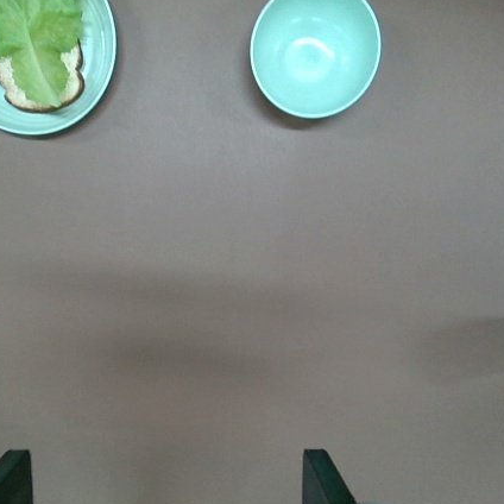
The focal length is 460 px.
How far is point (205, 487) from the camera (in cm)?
64.7
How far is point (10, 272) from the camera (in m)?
0.581
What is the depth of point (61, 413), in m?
0.624
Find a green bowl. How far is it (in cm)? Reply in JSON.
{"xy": [316, 43], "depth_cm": 50.8}
